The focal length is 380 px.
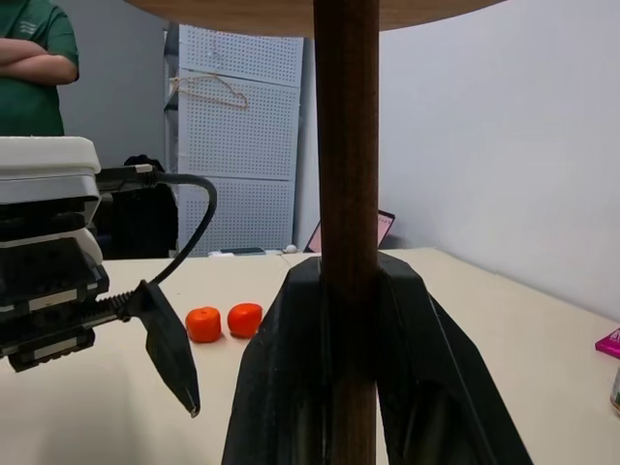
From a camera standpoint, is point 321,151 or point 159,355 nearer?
point 321,151

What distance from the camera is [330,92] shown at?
7.3cm

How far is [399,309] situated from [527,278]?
743mm

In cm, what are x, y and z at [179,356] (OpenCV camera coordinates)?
(-5.7, 5.6, 17.1)

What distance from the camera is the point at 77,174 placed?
0.141m

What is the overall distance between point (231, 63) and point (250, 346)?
1.316 meters

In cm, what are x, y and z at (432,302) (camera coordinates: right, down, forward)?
(2.4, 1.3, 7.1)

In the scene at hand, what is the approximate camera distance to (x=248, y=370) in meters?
0.064

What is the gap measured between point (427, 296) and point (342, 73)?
45mm

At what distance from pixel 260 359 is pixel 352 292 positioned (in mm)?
24

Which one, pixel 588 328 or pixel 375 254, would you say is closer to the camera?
pixel 375 254

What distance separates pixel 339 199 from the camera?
0.247ft

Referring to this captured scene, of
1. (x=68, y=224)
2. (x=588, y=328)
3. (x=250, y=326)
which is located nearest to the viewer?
(x=68, y=224)

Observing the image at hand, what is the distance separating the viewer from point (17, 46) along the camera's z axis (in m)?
1.096

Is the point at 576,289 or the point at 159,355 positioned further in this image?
the point at 576,289

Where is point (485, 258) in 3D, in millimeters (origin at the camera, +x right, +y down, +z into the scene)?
(369, 52, 777)

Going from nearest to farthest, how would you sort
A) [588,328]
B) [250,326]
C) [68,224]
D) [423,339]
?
[423,339] → [68,224] → [250,326] → [588,328]

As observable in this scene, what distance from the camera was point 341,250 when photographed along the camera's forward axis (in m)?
0.077

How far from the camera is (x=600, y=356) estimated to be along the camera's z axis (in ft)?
1.476

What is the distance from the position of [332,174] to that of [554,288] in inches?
28.55

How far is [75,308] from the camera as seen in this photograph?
0.592 ft

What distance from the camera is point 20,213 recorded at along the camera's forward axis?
0.454 ft

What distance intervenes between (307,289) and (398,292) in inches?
0.68
